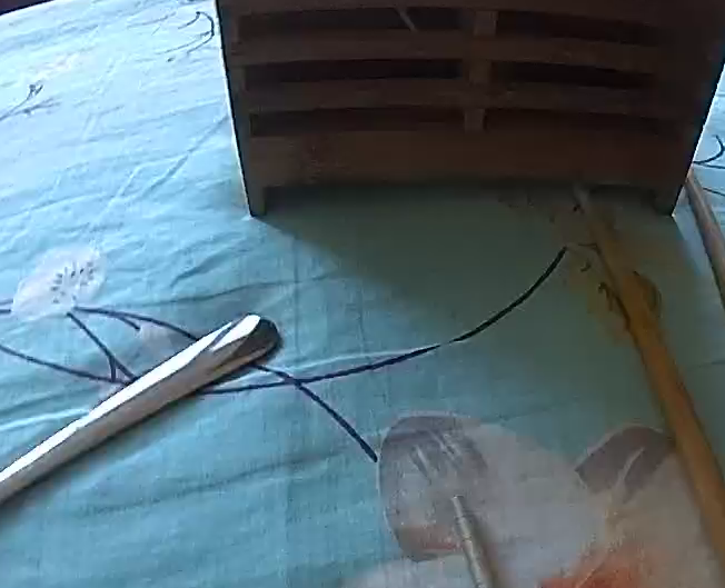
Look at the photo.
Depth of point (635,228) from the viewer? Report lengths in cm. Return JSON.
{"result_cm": 21.8}
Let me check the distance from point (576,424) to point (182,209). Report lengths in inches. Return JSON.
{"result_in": 5.7}
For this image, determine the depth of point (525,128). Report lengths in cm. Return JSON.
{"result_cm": 22.0}
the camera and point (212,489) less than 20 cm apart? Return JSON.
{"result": true}
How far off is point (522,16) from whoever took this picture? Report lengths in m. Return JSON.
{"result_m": 0.194}
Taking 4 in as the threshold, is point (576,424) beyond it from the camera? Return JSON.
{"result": true}
